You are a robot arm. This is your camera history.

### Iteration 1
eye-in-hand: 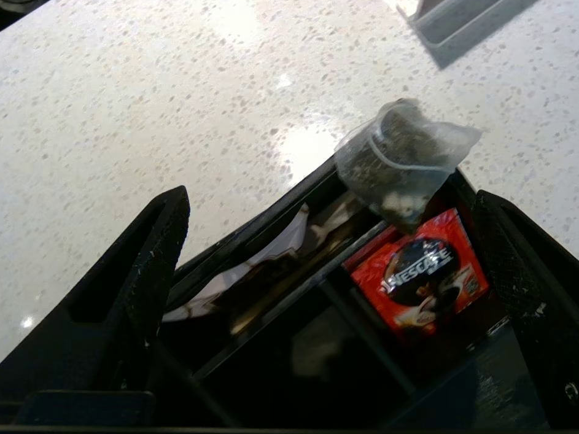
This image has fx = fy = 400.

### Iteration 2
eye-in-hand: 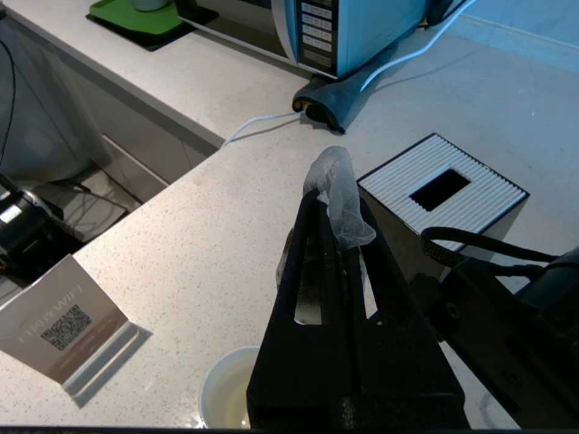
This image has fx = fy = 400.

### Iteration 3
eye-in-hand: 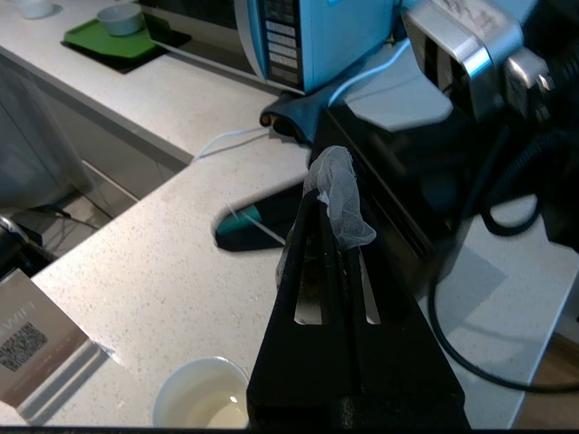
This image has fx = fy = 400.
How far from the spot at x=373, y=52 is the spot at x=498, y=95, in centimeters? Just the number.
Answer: 79.3
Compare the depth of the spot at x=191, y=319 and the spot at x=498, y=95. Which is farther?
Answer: spot at x=191, y=319
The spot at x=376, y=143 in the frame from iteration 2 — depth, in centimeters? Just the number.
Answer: 69.5
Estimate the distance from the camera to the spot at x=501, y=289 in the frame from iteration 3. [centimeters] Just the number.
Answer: 50.8
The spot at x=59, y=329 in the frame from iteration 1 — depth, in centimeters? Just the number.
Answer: 7.4
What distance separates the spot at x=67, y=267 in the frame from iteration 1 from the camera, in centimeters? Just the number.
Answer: 29.7
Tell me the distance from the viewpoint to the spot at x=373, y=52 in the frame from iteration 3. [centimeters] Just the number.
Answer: 91.6
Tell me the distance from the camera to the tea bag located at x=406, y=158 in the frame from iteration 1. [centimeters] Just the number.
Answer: 15.9
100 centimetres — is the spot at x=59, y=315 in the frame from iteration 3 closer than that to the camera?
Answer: yes
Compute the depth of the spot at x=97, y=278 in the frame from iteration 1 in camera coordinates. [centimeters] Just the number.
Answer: 8.7
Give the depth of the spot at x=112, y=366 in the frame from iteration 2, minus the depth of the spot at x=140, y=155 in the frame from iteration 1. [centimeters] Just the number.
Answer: 18.9
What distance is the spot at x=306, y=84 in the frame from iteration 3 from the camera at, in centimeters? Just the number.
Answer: 75.0
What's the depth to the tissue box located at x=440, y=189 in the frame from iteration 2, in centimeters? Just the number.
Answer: 42.7
